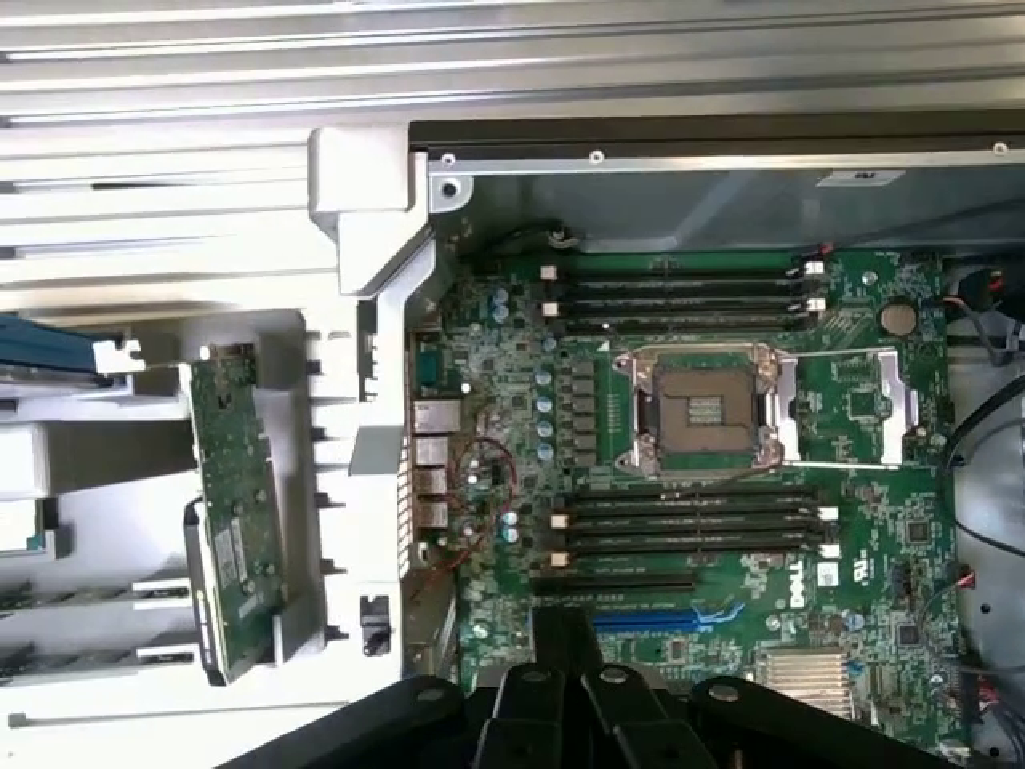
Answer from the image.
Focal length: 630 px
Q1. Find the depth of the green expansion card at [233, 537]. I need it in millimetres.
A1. ~307 mm.

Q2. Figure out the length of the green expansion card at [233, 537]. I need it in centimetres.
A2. ~16.1 cm.

